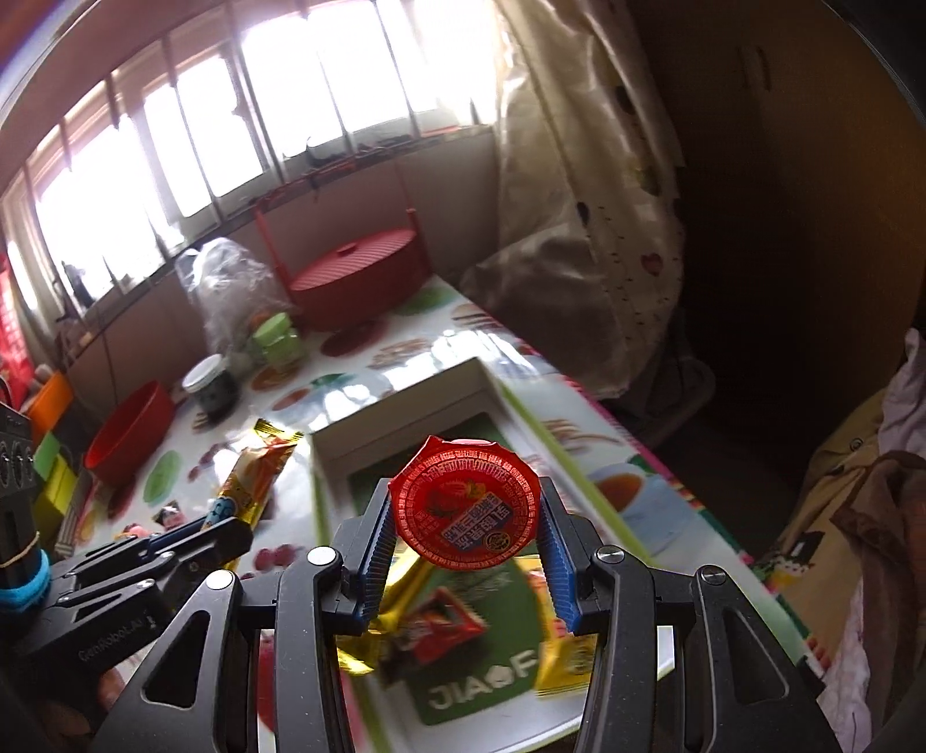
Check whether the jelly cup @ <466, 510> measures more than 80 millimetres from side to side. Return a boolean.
false
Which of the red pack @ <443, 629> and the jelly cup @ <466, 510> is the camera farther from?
the red pack
